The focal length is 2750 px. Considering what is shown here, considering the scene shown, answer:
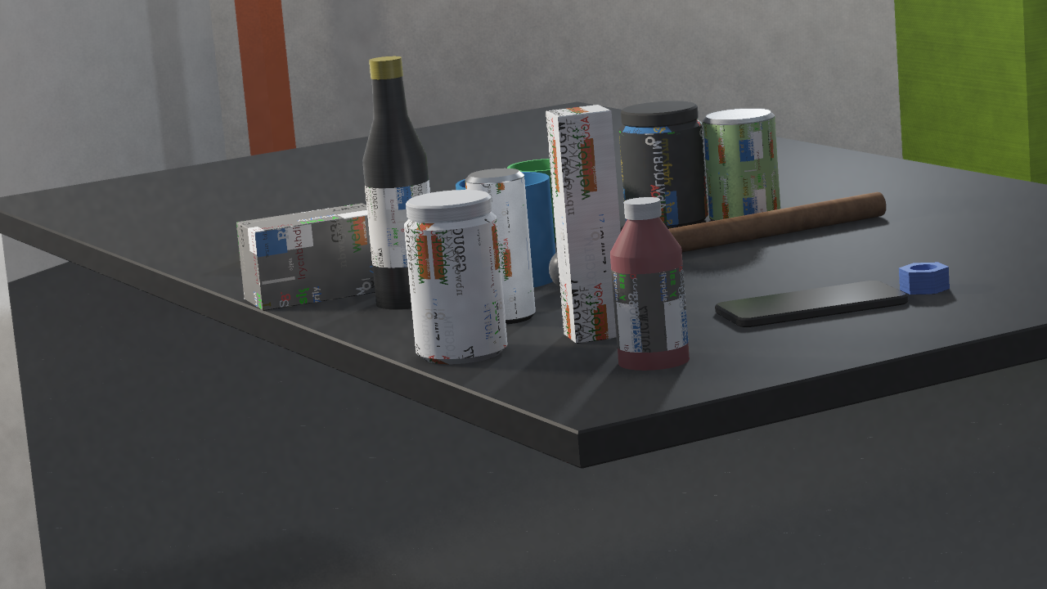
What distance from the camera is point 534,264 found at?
260.2 cm

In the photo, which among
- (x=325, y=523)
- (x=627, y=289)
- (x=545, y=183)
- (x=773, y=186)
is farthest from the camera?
(x=325, y=523)

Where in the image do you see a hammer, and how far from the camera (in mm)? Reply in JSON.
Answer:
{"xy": [779, 222], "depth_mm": 2735}

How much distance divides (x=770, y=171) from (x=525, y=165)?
0.828 ft

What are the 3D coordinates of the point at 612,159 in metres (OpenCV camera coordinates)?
(0.076, -0.115, 2.346)

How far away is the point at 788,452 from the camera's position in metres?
4.45

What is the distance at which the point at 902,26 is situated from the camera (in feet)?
16.64

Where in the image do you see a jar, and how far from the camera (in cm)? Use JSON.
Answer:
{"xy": [455, 276], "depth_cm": 231.1}

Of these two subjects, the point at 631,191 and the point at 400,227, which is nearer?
the point at 400,227

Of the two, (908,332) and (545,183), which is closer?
(908,332)

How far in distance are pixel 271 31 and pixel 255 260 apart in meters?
3.40

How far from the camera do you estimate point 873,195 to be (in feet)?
9.14

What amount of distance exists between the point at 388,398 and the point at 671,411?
290.3 centimetres

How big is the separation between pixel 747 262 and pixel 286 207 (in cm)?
69.7

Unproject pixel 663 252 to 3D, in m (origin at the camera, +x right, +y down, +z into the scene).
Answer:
(0.114, -0.034, 2.241)

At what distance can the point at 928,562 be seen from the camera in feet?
12.65

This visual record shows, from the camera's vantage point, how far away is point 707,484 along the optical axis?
14.149 feet

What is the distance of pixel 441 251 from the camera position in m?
2.31

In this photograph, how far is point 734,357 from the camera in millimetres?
2275
